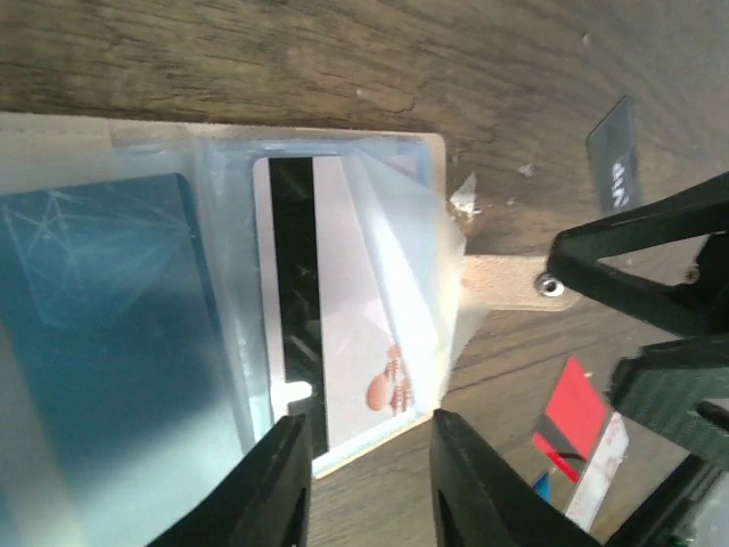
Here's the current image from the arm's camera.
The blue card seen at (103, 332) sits 0.090m from the camera.
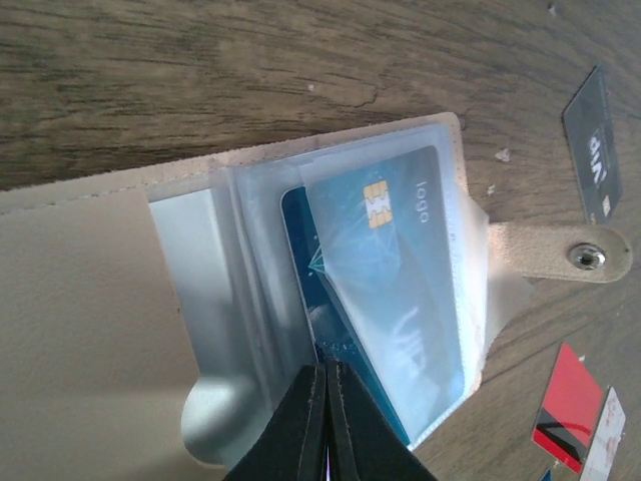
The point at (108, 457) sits 0.068m from the camera.
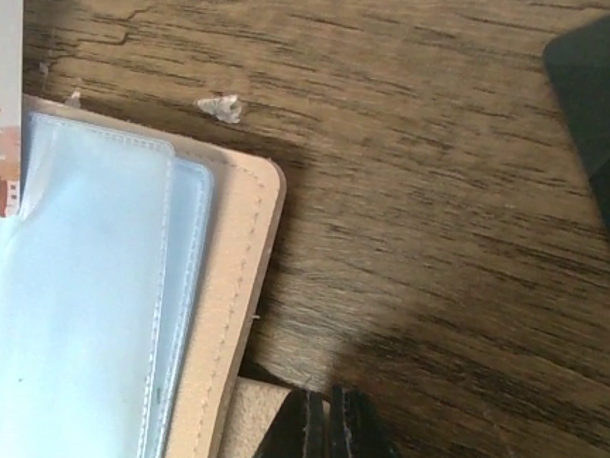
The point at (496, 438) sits 0.088m from the camera.
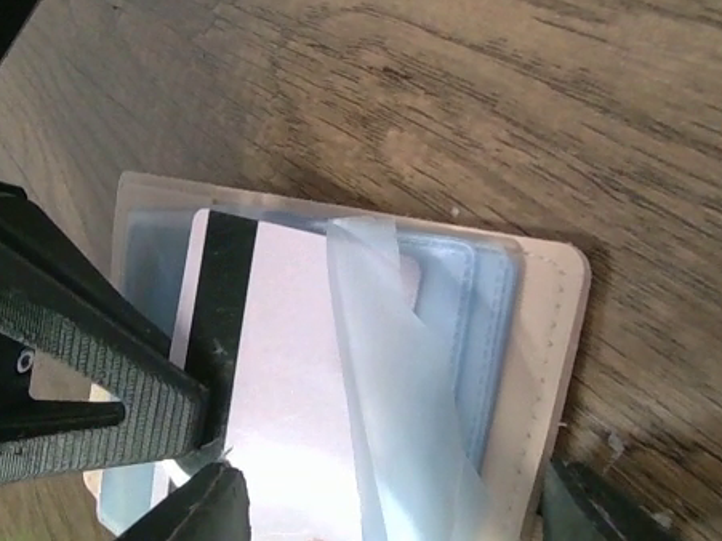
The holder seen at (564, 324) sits 0.096m from the camera.
